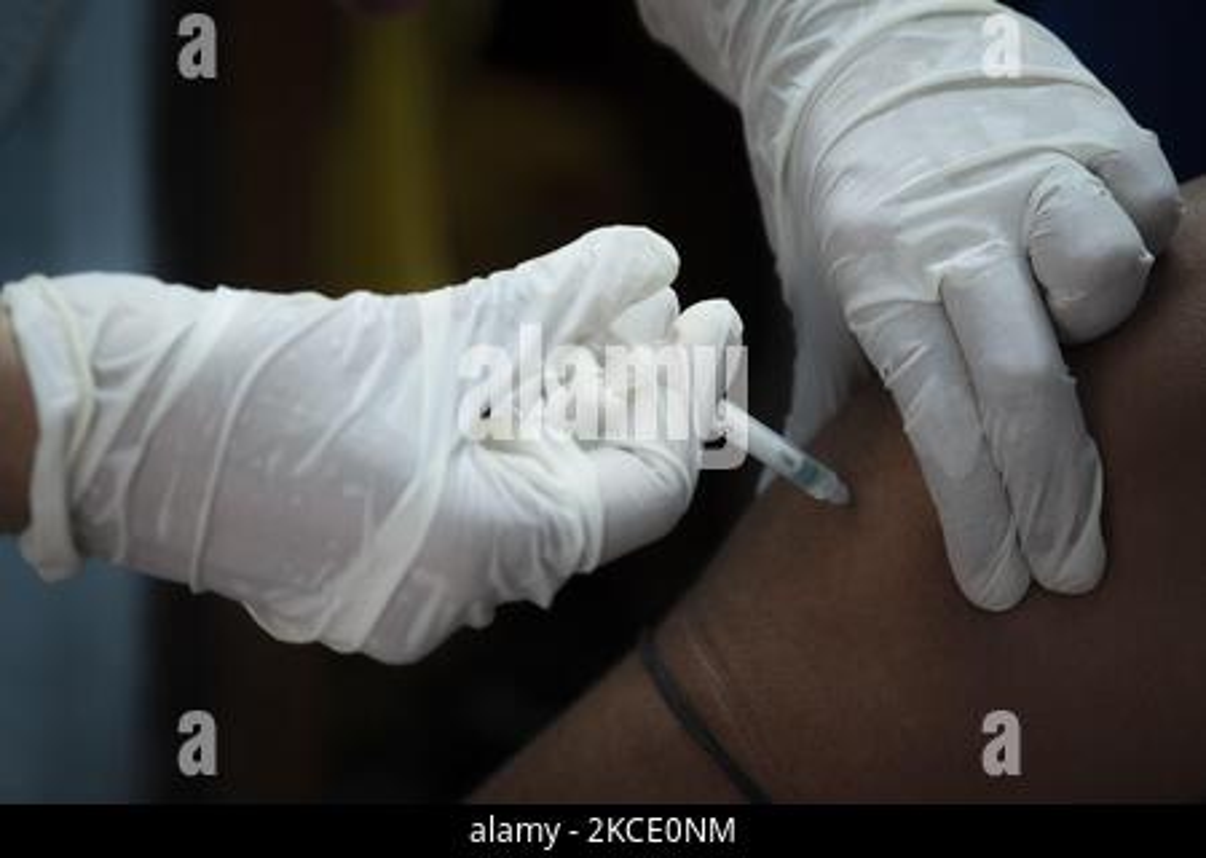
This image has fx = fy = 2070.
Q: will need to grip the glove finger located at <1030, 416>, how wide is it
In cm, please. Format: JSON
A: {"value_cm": 2.2}
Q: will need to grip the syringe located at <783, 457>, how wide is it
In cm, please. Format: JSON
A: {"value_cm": 0.8}
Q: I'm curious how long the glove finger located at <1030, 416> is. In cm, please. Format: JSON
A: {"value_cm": 8.1}
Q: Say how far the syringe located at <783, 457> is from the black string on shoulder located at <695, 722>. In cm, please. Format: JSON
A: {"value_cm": 8.2}
